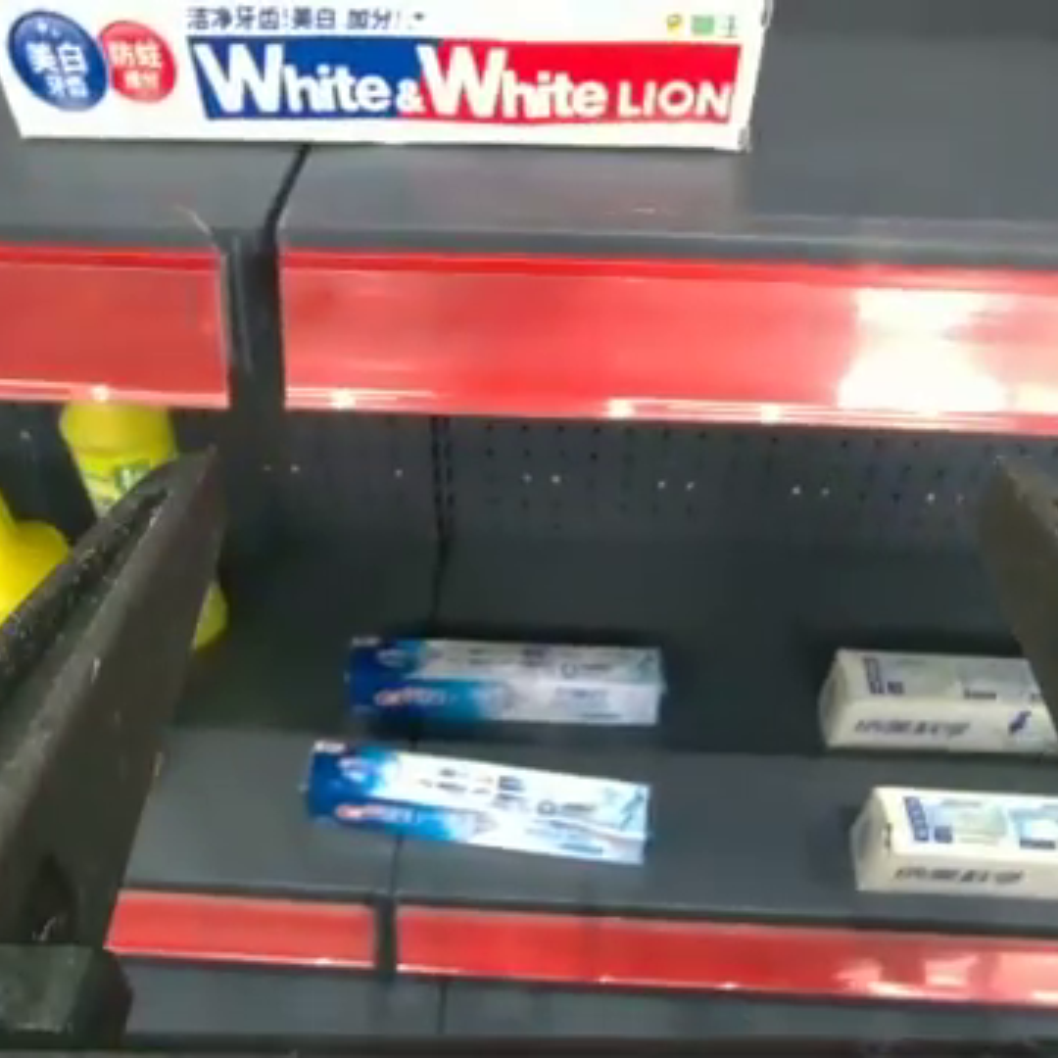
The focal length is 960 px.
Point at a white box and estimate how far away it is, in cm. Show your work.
Pixel: (947, 841)
Opposite edges: (984, 893), (989, 793)
Apparent size = √((989 − 984)² + (893 − 793)²) = 100 px
Physical size ≈ 5.8 cm
Depth = focal length × physical size ÷ apparent size = 960 × 5.8 ÷ 100 = 55.7 cm
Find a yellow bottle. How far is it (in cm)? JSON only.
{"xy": [7, 556], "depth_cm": 47.6}
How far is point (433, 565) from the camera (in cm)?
71.5
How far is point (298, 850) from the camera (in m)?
0.57
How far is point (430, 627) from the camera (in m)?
0.69
